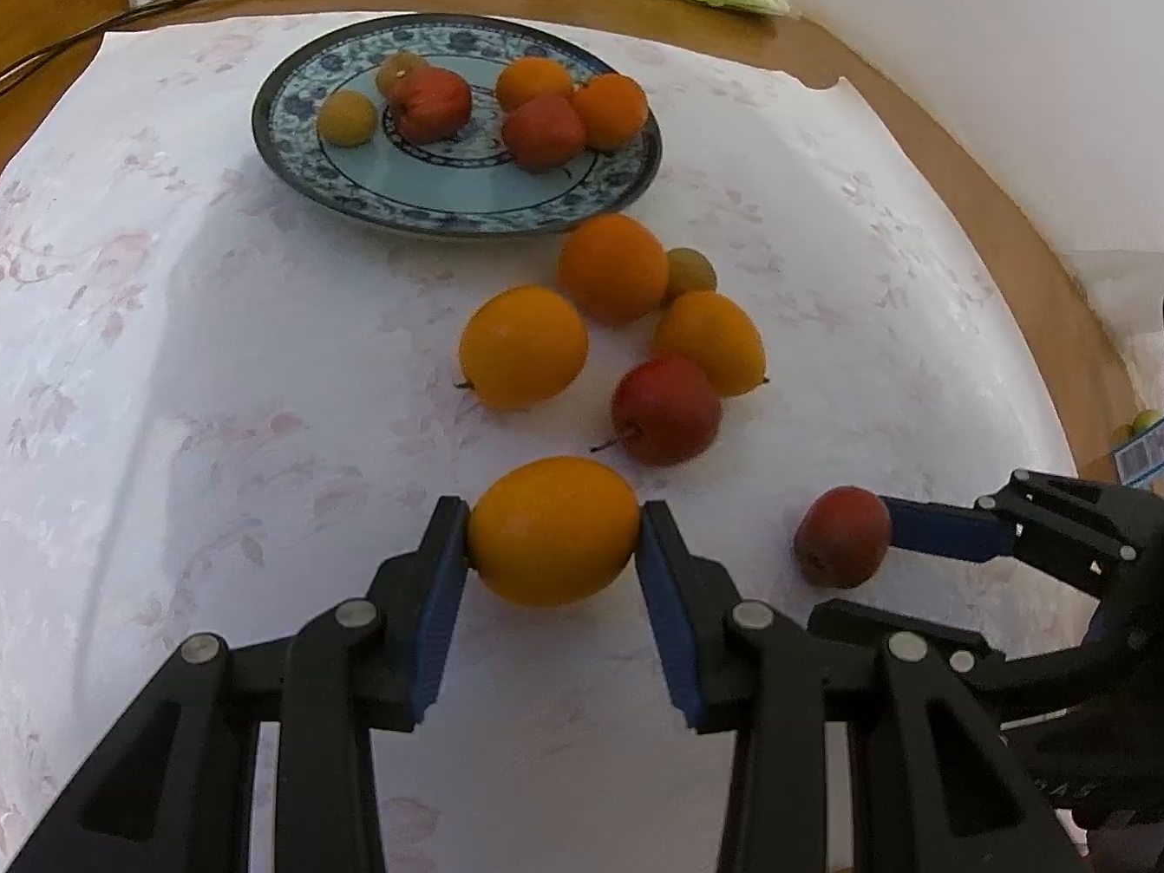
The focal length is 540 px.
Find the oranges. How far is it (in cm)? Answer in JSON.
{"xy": [523, 346], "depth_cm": 13.7}
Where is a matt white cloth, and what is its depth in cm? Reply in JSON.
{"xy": [135, 444], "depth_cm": 12.1}
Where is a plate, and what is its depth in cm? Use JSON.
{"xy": [292, 166], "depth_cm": 16.8}
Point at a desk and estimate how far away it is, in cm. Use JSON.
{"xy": [940, 153], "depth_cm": 42.2}
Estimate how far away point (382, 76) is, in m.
0.20
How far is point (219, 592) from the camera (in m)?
0.11
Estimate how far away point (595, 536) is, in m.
0.11
